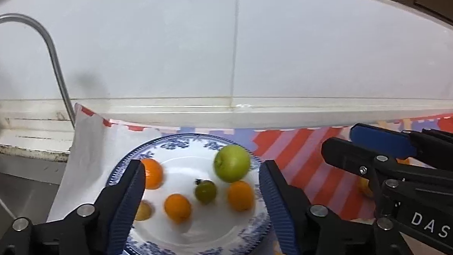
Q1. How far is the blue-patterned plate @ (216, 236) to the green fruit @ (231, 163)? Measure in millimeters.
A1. 93 millimeters

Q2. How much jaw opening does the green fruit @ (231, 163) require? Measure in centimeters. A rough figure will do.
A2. 5 centimeters

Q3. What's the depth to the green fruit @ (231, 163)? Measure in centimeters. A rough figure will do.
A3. 29 centimeters

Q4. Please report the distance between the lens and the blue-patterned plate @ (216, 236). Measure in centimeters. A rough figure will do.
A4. 24 centimeters

